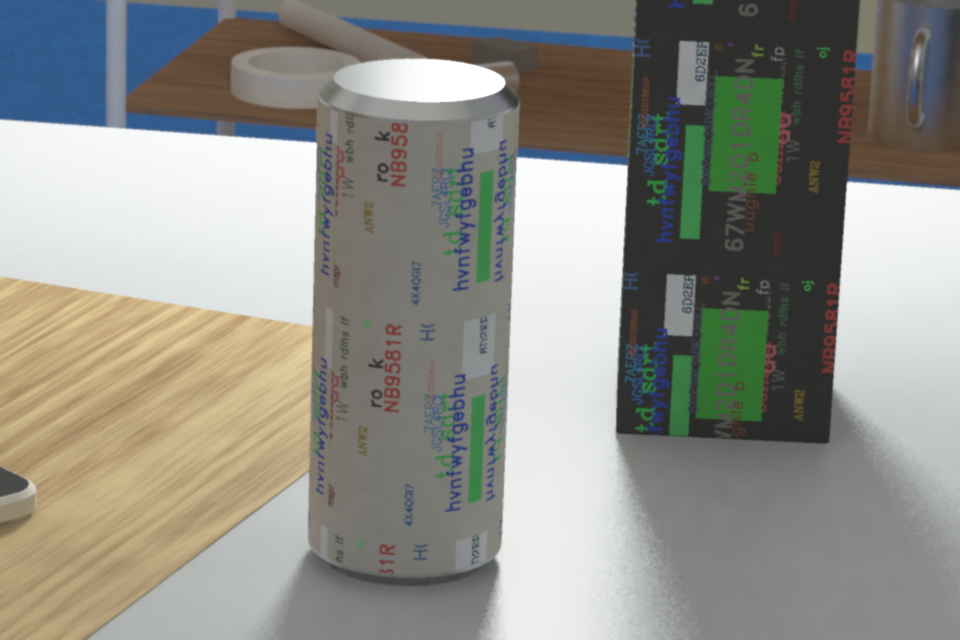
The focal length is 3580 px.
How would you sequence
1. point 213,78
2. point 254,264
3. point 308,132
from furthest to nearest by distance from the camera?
point 308,132
point 213,78
point 254,264

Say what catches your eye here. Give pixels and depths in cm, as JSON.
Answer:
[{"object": "can", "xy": [411, 319], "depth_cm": 93.3}]

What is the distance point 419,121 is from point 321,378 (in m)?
0.080

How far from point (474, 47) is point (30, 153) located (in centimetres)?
157.4

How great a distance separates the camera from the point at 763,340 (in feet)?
3.508

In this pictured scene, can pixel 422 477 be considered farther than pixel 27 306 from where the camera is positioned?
No

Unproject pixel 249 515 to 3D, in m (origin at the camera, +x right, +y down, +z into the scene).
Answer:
(-0.065, 0.055, 1.005)

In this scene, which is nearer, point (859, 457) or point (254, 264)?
point (859, 457)

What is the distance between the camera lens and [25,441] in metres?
1.055

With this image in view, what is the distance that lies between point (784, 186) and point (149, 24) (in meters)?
4.479

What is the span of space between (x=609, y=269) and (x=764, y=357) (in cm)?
17.8

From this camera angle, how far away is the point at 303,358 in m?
1.137

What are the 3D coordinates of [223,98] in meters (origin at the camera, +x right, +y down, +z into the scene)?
(-0.199, -0.172, 2.780)

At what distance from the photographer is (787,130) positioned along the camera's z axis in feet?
3.442

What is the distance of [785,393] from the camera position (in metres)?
1.074

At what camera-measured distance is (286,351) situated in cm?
114.3

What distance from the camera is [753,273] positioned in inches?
41.86

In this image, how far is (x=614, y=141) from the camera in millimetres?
2699
